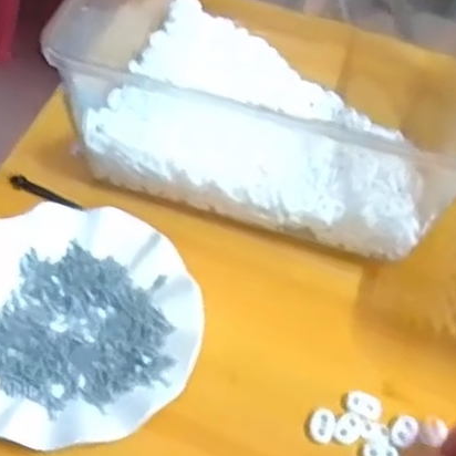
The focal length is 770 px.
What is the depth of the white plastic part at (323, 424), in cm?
51.0
